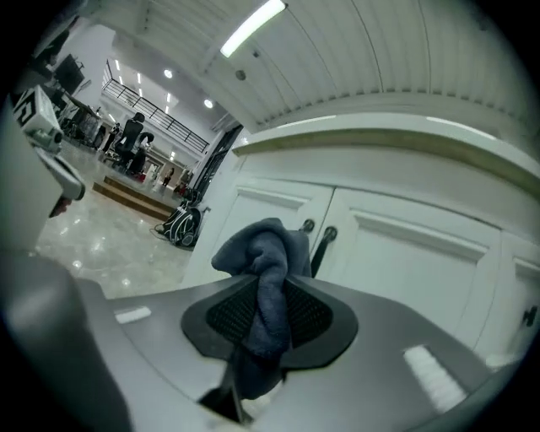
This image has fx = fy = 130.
(1) Distance of the cloth seen at x=265, y=278 from the lens? Use a full sentence.
Solution: The distance between the camera and the cloth seen at x=265, y=278 comes out to 4 inches.
(2) Give me the depth of the surface at x=183, y=126. Use a full sentence.
Solution: The distance between the lens and the surface at x=183, y=126 is 163 inches.
(3) What's the as-the-crow-flies distance from the cloth seen at x=265, y=278 to the surface at x=256, y=127? Use a full sentence.
Solution: The actual distance between the cloth seen at x=265, y=278 and the surface at x=256, y=127 is close to 137 inches.
(4) whats closer to the camera the surface at x=256, y=127 or the surface at x=320, y=102
Use a full sentence.
Solution: Between the surface at x=320, y=102 and the surface at x=256, y=127, the nearer to the camera turns out to be the surface at x=320, y=102.
(5) Guess how far the surface at x=348, y=164 is from the lens. Use a full sentence.
Solution: Relative to the camera, the surface at x=348, y=164 sits at a depth of 7 inches.
(6) What is the depth value of the surface at x=161, y=271? Use a full sentence.
Solution: In this image, the depth of the surface at x=161, y=271 is roughly 24 inches.
